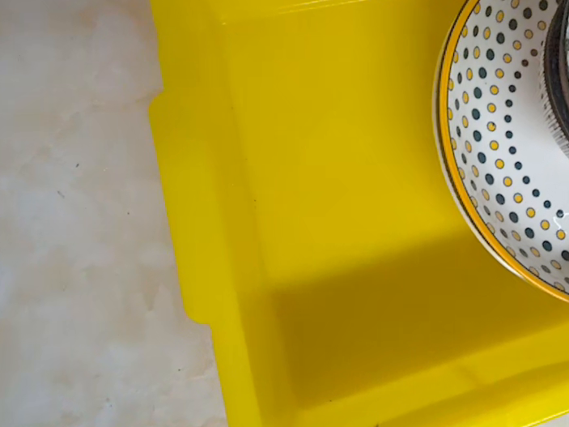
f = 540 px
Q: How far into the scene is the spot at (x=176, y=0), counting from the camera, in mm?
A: 248 millimeters
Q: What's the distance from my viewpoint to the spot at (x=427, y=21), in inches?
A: 12.7 inches
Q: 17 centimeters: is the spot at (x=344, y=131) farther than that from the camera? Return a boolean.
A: true
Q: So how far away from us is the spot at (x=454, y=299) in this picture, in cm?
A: 30.9 centimeters
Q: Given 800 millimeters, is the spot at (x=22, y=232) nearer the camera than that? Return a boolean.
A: true
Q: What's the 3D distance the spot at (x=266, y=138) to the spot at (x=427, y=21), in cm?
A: 12.0 centimeters
